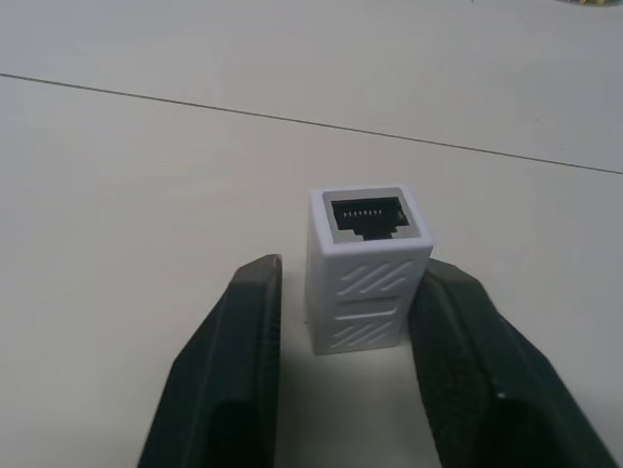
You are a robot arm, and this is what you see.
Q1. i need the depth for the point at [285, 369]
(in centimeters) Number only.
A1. 9.1

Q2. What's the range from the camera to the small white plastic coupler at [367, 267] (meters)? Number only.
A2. 0.081

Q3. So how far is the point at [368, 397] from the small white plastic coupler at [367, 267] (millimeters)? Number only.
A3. 29

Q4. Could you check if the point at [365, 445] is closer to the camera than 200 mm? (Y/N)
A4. Y

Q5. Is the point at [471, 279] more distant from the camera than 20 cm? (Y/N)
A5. N

